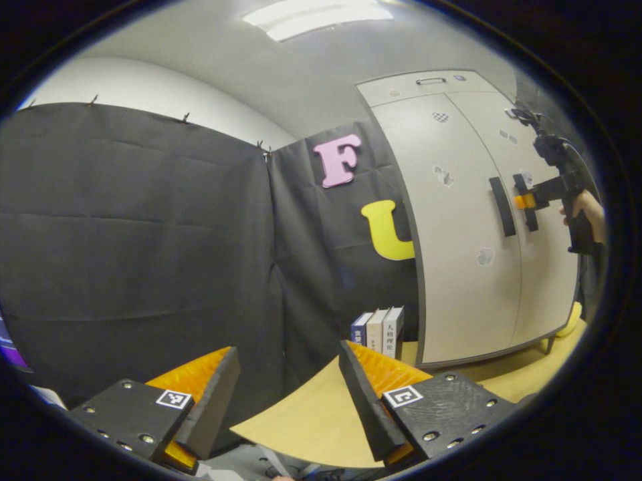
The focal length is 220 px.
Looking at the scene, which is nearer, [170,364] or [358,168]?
[170,364]

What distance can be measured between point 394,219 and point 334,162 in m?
0.575

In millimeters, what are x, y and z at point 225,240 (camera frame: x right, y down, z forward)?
(-485, 1, 1015)

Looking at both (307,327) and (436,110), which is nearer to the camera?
(436,110)

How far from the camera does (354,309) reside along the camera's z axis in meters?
1.227

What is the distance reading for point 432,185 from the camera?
0.501 meters

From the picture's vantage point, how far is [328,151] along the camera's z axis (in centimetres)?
134.5

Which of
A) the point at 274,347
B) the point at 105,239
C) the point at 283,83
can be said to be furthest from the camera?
the point at 283,83

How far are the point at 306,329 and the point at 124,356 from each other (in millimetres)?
1108

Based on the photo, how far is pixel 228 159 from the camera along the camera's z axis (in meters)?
1.129

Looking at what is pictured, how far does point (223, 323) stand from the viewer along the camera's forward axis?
885 mm

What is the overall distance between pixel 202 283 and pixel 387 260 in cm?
96.5

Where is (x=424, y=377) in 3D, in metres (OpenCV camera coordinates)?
(0.061, 0.083, 0.084)

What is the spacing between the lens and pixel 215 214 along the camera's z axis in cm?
97.8

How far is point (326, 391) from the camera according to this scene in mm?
546

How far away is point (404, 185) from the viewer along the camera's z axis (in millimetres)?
540

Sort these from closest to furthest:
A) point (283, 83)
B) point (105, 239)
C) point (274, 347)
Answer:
point (105, 239)
point (274, 347)
point (283, 83)

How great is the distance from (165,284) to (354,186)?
1165 mm

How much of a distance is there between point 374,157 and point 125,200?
134.2 cm

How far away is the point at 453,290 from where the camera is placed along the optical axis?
18.50 inches

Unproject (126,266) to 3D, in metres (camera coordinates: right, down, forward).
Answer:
(-0.696, 0.108, 0.532)

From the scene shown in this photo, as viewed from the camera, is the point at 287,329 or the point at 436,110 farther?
the point at 287,329

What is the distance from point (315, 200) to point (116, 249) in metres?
1.136
